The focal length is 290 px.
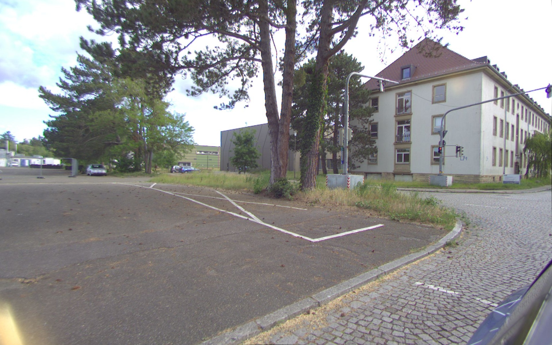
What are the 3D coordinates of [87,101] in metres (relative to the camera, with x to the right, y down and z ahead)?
(-27.82, -9.91, 43.04)

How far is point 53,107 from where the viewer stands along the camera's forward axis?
128 ft

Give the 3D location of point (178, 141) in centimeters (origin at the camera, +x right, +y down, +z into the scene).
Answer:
(-1229, -346, 3731)

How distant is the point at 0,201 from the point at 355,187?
1256 centimetres

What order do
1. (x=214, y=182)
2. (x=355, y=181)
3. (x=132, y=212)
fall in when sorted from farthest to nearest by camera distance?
(x=214, y=182) → (x=355, y=181) → (x=132, y=212)

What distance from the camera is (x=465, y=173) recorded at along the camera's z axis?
3101cm

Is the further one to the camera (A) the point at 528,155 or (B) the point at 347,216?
(A) the point at 528,155

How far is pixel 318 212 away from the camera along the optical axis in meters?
8.56

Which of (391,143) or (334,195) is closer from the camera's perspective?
(334,195)

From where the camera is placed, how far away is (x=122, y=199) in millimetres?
9716

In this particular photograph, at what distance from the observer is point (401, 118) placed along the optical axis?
120ft

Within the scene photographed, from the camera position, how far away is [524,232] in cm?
689

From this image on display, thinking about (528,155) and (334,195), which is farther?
(528,155)

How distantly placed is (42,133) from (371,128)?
42.7 meters

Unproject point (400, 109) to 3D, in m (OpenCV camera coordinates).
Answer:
(17.27, -7.78, 38.51)

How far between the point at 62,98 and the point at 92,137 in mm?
5916

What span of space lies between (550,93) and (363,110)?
16.8 metres

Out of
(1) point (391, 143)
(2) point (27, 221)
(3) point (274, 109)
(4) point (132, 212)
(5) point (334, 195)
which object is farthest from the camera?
(1) point (391, 143)

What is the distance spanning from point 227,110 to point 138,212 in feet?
35.3

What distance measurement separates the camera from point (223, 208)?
8.82 meters

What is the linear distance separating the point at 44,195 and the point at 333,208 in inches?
397

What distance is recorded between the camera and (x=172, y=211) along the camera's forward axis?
810cm

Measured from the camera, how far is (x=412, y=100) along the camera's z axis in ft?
116
